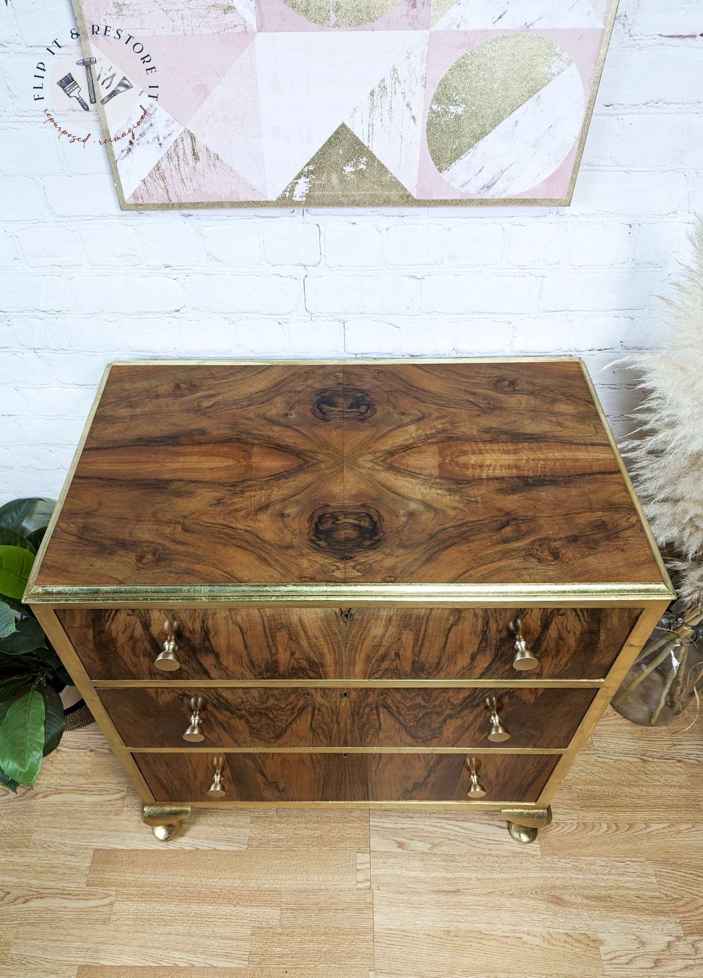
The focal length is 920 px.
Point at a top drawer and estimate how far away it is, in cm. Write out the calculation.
Location: (346, 642)
Endpoints: (72, 642), (624, 642)
Span in the image = 624 - 72 = 552 px
True span ~ 65.1 cm
Depth = focal length * true span / span in the image = 920 * 65.1 / 552 = 108.5 cm
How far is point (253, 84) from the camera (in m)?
1.085
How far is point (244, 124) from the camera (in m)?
1.113
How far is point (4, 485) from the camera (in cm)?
151.5
